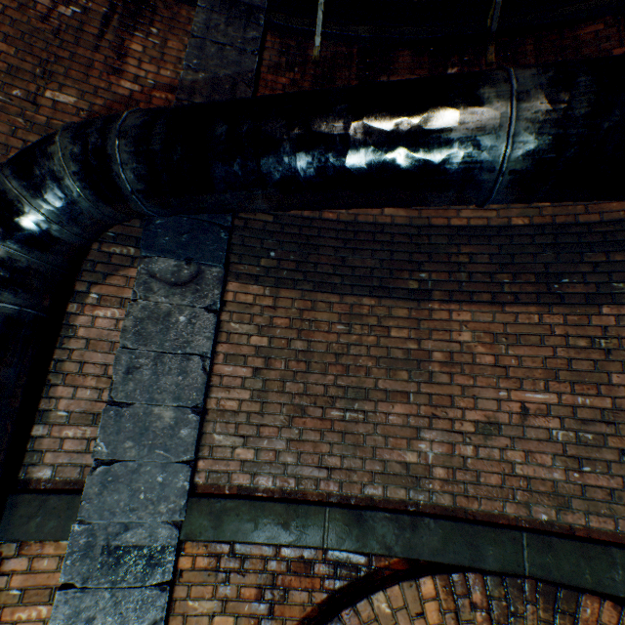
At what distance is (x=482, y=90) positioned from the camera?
54.1 inches

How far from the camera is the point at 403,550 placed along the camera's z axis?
2266 millimetres

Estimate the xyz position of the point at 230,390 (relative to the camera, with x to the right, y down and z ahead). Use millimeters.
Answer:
(-678, 645, 2598)

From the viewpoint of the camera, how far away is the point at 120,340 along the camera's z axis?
2.35m

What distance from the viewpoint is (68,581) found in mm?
1982

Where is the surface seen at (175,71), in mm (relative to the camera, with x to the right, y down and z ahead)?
(-1386, -2431, 3156)

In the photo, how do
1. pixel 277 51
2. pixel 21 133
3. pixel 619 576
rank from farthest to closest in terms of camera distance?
pixel 277 51, pixel 21 133, pixel 619 576

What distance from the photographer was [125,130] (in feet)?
5.75

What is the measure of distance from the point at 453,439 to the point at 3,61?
487 cm

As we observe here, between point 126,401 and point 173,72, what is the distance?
3188 millimetres

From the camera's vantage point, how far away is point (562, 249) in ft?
8.91

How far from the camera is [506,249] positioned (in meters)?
2.83

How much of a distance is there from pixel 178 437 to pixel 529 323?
2946mm

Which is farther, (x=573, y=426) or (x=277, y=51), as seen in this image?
(x=277, y=51)

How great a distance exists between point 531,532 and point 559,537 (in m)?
0.16

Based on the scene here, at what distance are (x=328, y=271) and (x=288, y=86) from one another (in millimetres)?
2168

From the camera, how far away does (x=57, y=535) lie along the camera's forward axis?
82.0 inches

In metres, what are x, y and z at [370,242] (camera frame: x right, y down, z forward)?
(0.55, -0.67, 2.98)

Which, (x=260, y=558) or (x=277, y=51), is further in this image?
(x=277, y=51)

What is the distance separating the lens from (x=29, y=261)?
1.96 metres

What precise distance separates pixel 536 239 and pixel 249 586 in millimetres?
3658

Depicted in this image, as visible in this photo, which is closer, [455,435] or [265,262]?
[455,435]

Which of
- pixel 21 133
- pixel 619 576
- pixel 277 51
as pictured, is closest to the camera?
pixel 619 576
